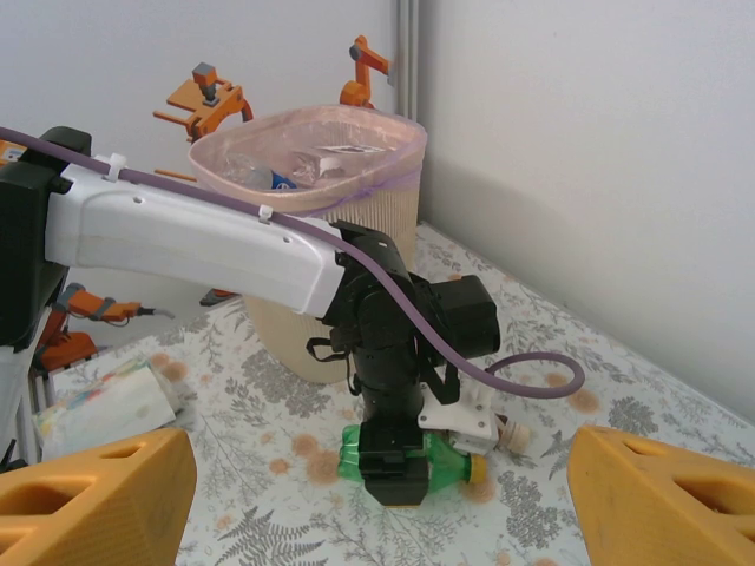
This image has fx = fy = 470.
(1) sideways offset the green bottle at (452,466) vs gripper
Solution: right by 2.9 inches
(2) Say the move that gets the fingers lined up with the yellow cap at (478,466).
Solution: right by 4.1 inches / down by 12.3 inches
(3) How far forward must the end effector still travel before its fingertips draw level with the yellow cap at (478,466)?
Solution: 11.0 inches
(4) in gripper frame, up/down to the green bottle at (452,466)?
Solution: down by 12.0 inches
(5) How much does the wrist need to advance for the fingertips to be even with the bin at (379,197)?
Solution: 16.4 inches
